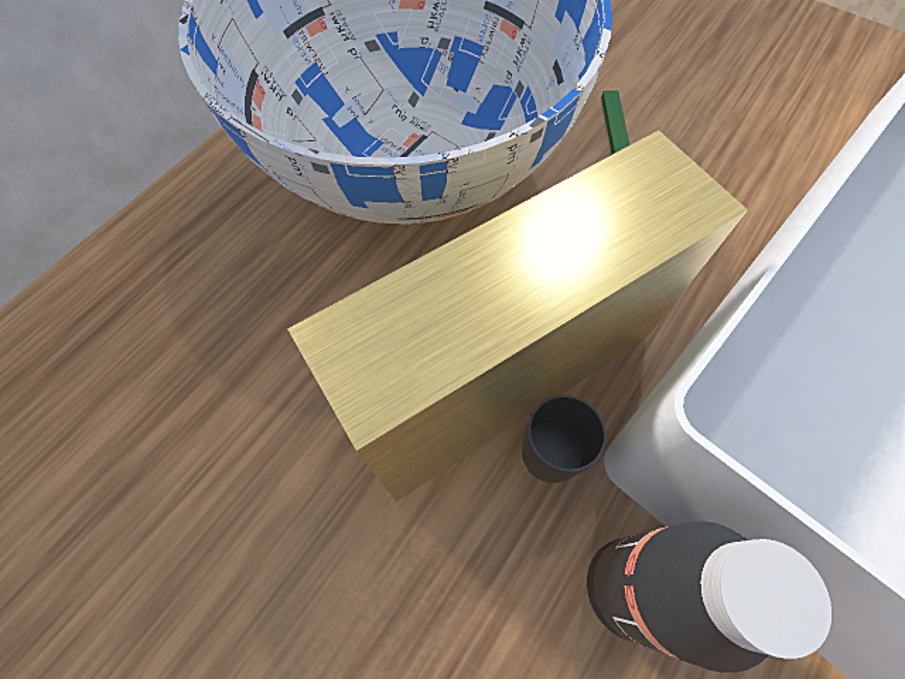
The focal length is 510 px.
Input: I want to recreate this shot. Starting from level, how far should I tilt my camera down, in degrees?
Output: 65
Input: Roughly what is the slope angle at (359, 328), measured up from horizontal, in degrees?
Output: 0
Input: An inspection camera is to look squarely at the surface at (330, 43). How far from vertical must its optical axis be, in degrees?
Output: 54
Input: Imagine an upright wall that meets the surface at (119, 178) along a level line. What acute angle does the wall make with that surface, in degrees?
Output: 0
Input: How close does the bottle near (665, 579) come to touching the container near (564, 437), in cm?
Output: 3.5
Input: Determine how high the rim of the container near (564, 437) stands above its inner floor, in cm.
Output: 3.8
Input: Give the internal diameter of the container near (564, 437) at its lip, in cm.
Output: 3.5
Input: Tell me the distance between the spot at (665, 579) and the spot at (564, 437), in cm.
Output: 11.3
